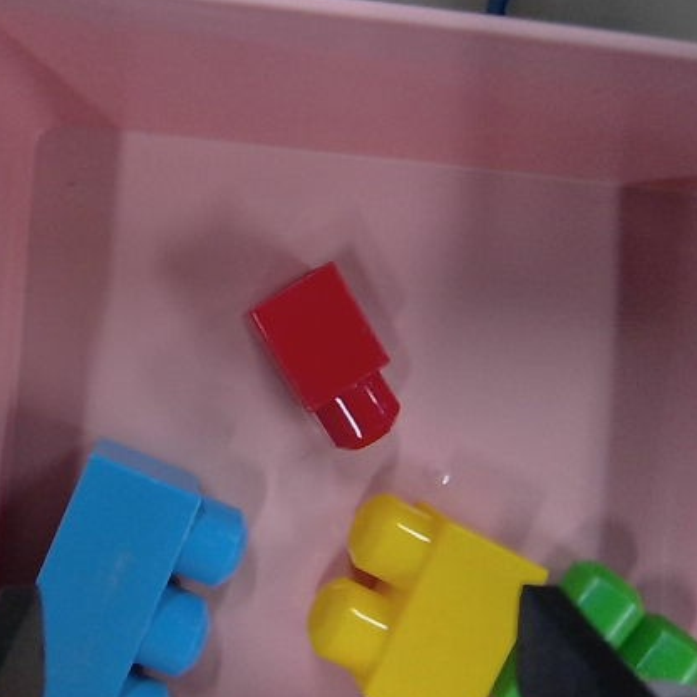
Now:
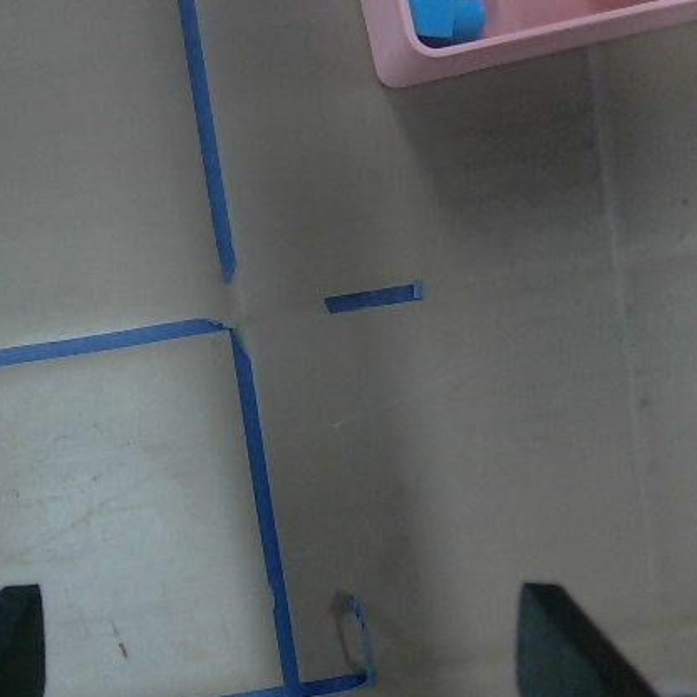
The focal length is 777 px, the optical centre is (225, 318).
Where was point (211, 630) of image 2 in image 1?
out of view
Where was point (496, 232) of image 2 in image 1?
hidden
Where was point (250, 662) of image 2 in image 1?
out of view
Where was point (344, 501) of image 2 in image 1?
out of view
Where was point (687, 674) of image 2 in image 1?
out of view
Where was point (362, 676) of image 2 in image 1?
out of view
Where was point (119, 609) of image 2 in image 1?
out of view
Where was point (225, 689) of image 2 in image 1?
out of view
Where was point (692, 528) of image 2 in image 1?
out of view
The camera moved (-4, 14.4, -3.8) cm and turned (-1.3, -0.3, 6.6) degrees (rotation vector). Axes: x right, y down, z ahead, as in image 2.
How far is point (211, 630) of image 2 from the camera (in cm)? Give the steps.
In image 1: out of view, so can't triangulate
Estimated depth ≈ 49.0 cm
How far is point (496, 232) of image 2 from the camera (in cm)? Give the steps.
In image 1: hidden, so can't triangulate
Estimated depth ≈ 47.9 cm
